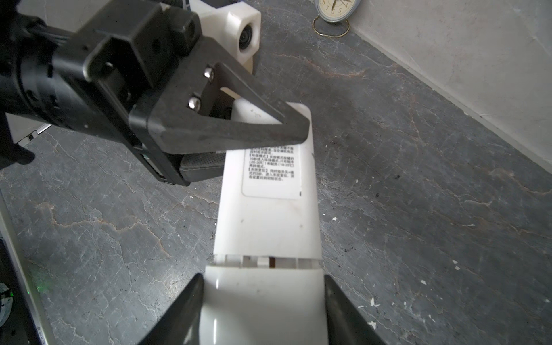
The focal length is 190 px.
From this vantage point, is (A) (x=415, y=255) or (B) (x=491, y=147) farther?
(B) (x=491, y=147)

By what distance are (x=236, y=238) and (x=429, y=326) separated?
32.3cm

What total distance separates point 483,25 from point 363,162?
24.6 cm

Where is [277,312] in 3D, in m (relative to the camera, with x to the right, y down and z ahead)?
(0.005, 0.054, 0.079)

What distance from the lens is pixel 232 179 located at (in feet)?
0.341

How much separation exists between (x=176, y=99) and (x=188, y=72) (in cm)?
1.8

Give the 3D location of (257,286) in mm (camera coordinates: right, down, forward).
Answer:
(-3, 45, 82)

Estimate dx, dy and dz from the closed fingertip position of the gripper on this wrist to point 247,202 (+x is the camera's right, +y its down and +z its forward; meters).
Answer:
(-0.008, -0.036, 0.004)

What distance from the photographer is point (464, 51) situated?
0.315 meters

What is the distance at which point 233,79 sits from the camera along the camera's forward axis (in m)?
0.114

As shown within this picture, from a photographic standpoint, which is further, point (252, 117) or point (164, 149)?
point (252, 117)

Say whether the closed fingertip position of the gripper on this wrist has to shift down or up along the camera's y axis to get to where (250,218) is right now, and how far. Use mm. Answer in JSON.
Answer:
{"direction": "up", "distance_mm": 29}

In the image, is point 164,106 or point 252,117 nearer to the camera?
point 164,106

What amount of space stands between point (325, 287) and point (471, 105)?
1.509 feet

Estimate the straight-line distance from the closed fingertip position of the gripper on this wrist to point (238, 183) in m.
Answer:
0.048

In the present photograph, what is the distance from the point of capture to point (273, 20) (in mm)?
428

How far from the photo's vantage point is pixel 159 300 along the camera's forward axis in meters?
0.280

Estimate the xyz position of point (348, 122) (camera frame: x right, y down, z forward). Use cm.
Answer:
(14.9, -8.5, 34.4)

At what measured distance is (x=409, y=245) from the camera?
0.924 feet

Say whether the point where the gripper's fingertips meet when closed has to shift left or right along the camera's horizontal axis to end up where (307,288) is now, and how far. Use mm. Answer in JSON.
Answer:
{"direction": "right", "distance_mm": 19}

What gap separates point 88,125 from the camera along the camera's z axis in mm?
111

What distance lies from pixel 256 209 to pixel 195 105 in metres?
0.058

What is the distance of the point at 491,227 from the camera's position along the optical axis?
282 millimetres

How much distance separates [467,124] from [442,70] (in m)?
0.103

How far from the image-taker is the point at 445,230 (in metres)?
0.285

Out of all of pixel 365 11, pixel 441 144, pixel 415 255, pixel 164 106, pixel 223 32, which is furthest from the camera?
pixel 365 11

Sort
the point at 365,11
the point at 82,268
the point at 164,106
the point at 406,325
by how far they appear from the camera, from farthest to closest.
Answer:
1. the point at 365,11
2. the point at 82,268
3. the point at 406,325
4. the point at 164,106
